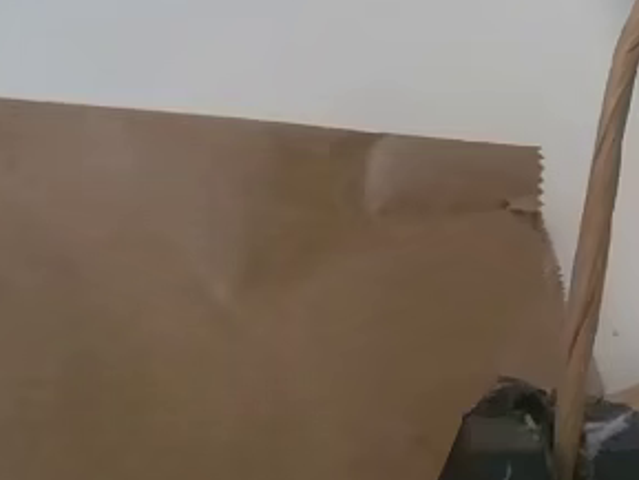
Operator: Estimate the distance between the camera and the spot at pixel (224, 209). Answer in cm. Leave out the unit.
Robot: 13.1
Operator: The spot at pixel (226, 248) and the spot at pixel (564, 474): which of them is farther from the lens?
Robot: spot at pixel (226, 248)
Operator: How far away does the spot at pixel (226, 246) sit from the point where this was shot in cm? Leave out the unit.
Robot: 12.6
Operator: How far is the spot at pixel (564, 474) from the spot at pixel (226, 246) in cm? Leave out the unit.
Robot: 6.7
